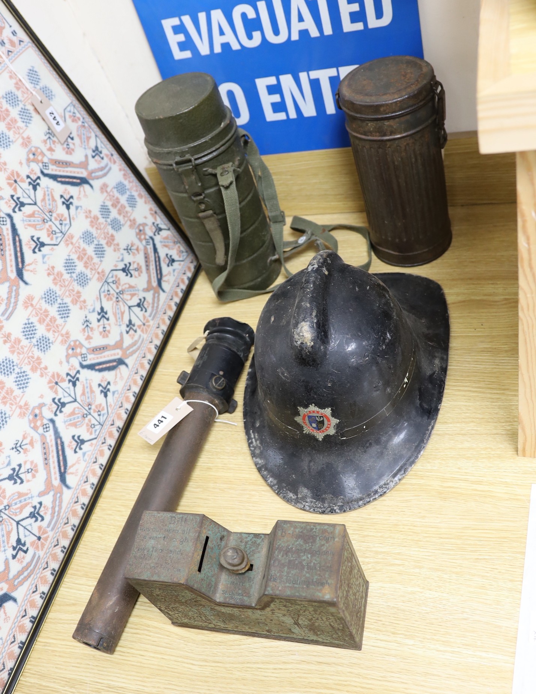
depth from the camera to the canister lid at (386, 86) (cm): 107.6
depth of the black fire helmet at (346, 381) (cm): 96.4
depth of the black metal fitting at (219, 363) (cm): 114.2
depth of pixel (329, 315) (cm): 96.5
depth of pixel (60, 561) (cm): 105.7
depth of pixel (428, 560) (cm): 96.5
